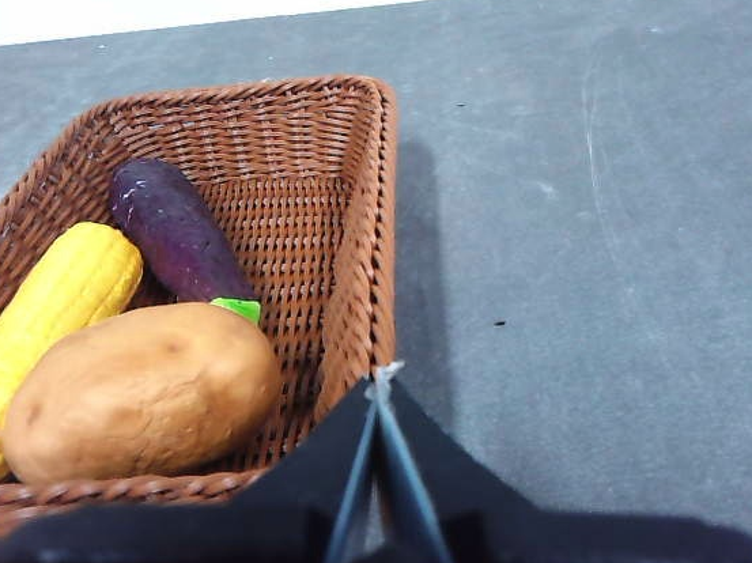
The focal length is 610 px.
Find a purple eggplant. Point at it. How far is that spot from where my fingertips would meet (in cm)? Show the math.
Where the fingertips would meet: pixel (384, 389), depth ≈ 13.4 cm
Purple eggplant: pixel (177, 233), depth ≈ 28.4 cm
Forward = object depth − fingertip depth = 28.4 − 13.4 = 15.0 cm
Right of the fingertips ≈ -9.6 cm
Down from the fingertips ≈ -4.4 cm
Straight-line distance = √(forward² + right² + down²) = √(15.0² + (-9.6)² + (-4.4)²) = 18.3 cm
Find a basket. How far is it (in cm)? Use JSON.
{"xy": [362, 207], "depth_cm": 26.7}
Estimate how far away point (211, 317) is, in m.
0.215
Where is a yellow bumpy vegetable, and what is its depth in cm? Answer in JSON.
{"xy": [34, 335], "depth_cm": 23.4}
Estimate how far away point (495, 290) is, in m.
0.307
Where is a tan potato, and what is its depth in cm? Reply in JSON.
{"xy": [144, 393], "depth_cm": 19.2}
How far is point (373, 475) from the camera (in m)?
0.116
